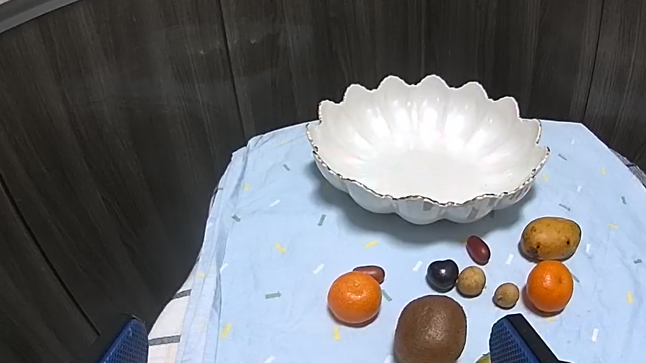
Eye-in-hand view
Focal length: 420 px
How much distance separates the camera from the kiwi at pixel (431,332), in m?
0.28
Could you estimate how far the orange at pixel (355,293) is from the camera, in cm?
34
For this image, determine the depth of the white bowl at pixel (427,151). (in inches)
21
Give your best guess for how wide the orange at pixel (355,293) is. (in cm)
4
